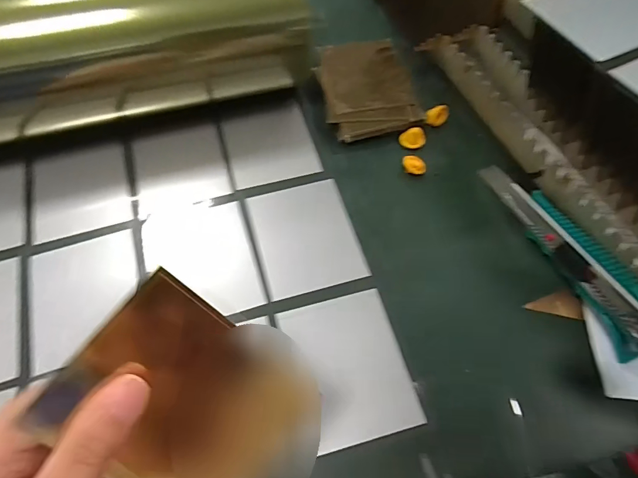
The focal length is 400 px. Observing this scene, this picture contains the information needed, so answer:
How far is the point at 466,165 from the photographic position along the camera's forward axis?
37.5cm

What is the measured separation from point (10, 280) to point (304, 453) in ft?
0.852

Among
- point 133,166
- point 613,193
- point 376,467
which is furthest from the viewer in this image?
point 133,166

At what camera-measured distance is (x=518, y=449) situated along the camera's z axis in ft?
0.883

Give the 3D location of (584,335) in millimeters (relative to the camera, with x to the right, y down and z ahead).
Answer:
(197, 72, 306)

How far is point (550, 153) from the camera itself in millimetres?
322

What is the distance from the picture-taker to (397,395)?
0.919 ft

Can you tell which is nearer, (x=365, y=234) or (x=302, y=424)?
(x=302, y=424)

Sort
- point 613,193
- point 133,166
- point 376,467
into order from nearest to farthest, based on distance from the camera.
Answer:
1. point 376,467
2. point 613,193
3. point 133,166

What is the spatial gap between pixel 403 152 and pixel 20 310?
1.134 feet

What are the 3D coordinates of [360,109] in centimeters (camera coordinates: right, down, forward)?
(3.9, -12.3, 38.5)

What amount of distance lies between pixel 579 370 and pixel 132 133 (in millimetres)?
424

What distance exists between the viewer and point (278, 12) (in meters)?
0.402

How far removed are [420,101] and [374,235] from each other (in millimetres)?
158

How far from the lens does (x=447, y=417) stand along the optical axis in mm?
278

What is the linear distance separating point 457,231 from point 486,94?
13.1cm

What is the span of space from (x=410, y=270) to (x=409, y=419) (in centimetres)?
11.0

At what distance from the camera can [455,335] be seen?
304 millimetres

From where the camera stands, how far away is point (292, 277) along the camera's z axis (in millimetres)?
319

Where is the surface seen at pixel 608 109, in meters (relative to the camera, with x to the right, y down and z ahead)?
(0.208, -0.093, 0.298)

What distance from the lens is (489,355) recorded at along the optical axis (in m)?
0.297

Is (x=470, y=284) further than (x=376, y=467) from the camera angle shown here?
Yes
